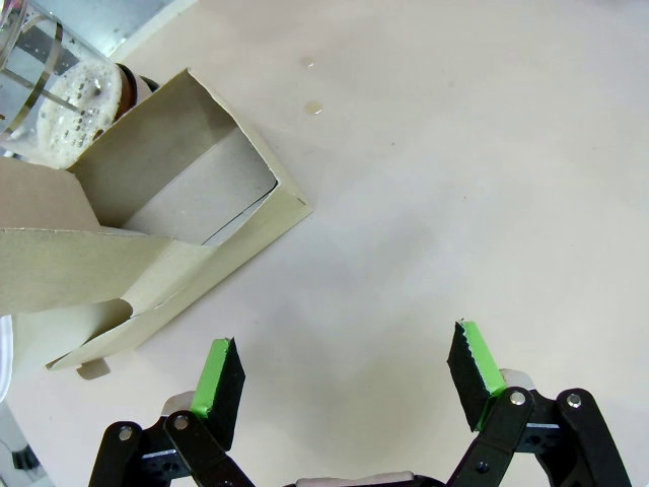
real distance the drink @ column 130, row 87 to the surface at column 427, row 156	0.21 m
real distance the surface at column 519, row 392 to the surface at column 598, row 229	0.20 m
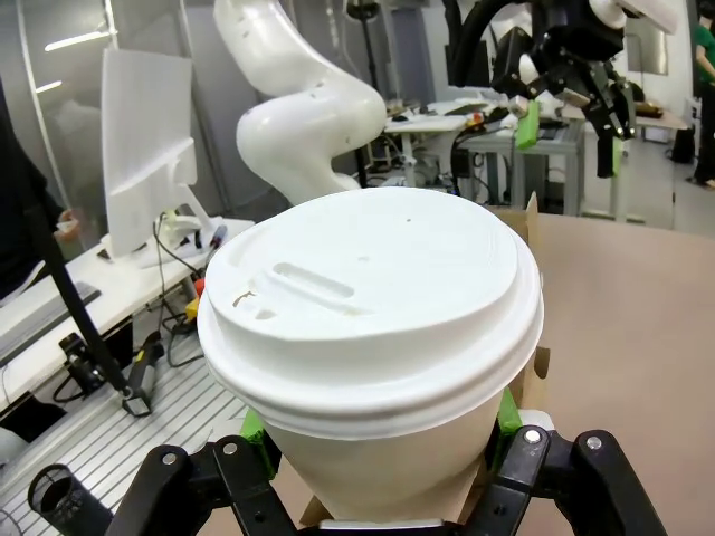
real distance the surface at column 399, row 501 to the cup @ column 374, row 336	0.06 m
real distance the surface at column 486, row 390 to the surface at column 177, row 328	0.82 m
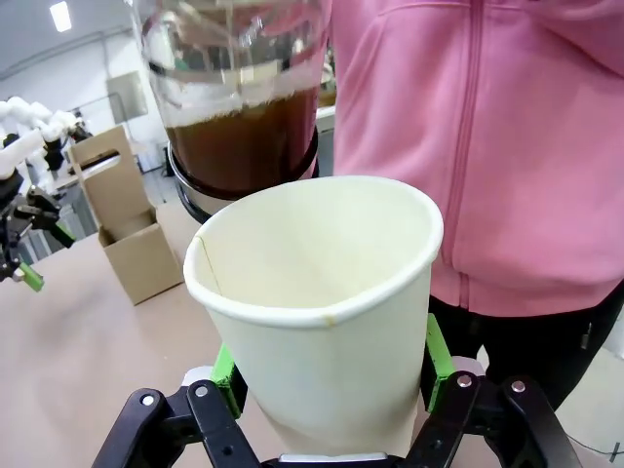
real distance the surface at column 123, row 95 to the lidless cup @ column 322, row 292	6.32 m
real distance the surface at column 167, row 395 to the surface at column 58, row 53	6.34 m
